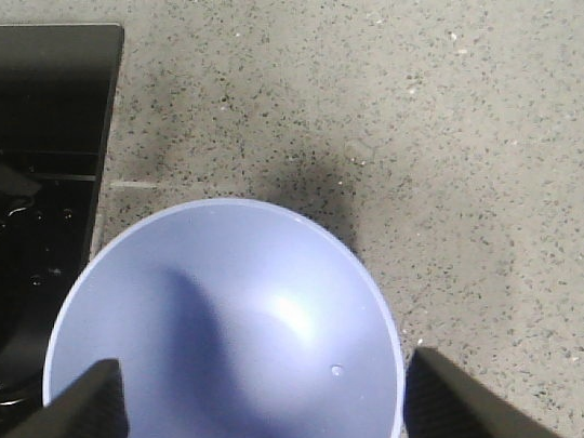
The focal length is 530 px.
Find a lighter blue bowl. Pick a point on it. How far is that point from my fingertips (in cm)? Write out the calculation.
Where the fingertips would meet: pixel (270, 392), depth ≈ 11.7 cm
Lighter blue bowl: pixel (247, 327), depth ≈ 28.0 cm
Forward = object depth − fingertip depth = 28.0 − 11.7 = 16.3 cm
Right of the fingertips ≈ -1.1 cm
Down from the fingertips ≈ 1.0 cm
Straight-line distance = √(forward² + right² + down²) = √(16.3² + (-1.1)² + 1.0²) = 16.4 cm
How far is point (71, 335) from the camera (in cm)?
23.4
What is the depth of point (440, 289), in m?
0.28
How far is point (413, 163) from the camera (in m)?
0.30
